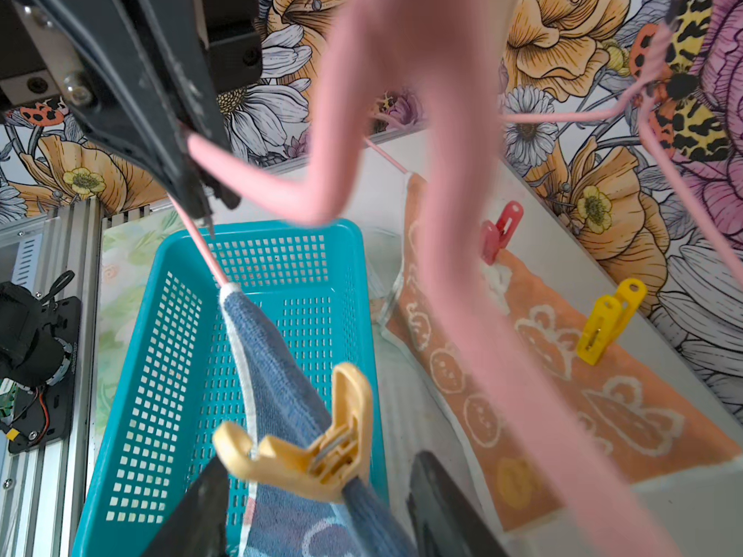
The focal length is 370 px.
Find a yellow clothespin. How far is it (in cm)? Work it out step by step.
Location: (314, 473)
Opposite edges: (245, 480), (373, 416)
Span in the image = √((373 - 245)² + (480 - 416)²) = 143 px
Real span ≈ 3.5 cm
Distance from the camera = focal length × real span / span in the image = 370 × 3.5 / 143 = 9.1 cm
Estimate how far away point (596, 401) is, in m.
0.24
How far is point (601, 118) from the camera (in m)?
0.46
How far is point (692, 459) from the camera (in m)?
0.20
